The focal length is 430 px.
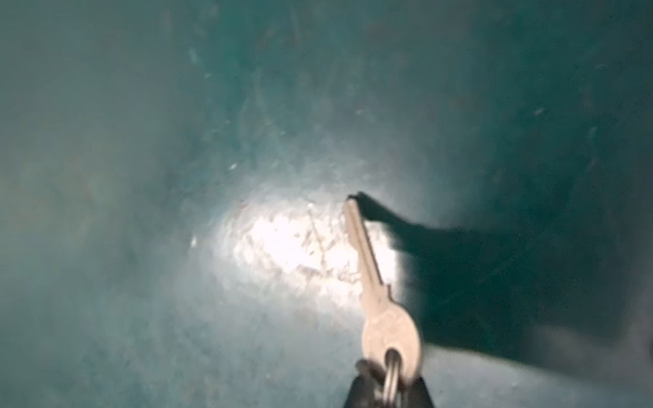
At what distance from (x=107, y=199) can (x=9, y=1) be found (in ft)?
0.184

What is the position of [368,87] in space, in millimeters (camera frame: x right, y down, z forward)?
(10, -25, 93)

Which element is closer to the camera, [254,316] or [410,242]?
[410,242]

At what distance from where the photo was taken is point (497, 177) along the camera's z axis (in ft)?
0.290

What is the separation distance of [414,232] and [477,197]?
17 millimetres

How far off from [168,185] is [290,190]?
3.8 cm

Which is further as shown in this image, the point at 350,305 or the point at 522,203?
the point at 350,305

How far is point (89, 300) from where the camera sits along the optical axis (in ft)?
0.517

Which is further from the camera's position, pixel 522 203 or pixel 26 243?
pixel 26 243

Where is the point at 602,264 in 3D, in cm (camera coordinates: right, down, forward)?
(5.9, 1.2, 8.6)

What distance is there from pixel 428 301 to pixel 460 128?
41 millimetres

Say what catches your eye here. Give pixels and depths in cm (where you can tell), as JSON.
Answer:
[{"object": "key ring", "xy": [390, 385]}, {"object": "worktop", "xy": [20, 50], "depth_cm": 13.1}]

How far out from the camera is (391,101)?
9.2 centimetres

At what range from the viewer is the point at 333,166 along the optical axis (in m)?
0.104

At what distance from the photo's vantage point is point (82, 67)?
0.408 ft

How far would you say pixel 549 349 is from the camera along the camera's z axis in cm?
9.7

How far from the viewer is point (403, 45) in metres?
0.087

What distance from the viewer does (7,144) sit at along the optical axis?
147 mm
